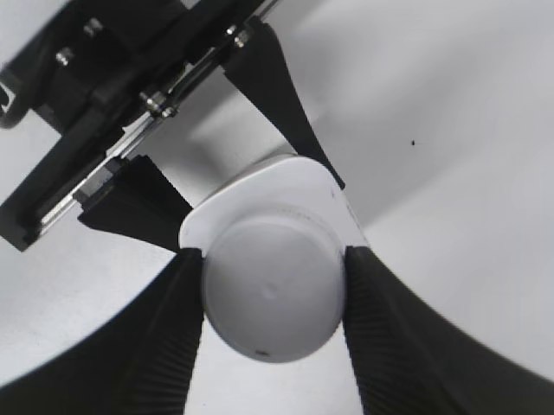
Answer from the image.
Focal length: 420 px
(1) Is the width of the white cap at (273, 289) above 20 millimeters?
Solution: yes
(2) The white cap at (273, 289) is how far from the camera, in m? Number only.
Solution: 0.11
